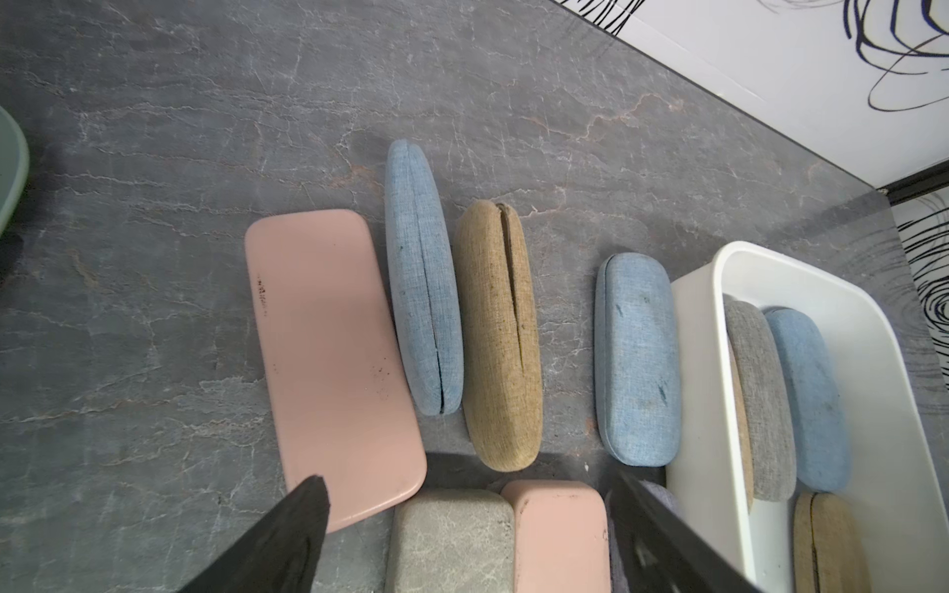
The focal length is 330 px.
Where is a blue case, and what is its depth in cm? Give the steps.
Location: (637, 388)
Endpoints: (594, 360), (678, 359)
Size in pixels = √((678 − 594)² + (360 − 359)²) = 84 px
Actual size ≈ 6.4 cm
Depth = focal length × actual size / size in pixels = 330 × 6.4 / 84 = 25.1 cm
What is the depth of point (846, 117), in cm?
50.9
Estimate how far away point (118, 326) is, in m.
0.178
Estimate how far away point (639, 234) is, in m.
0.338
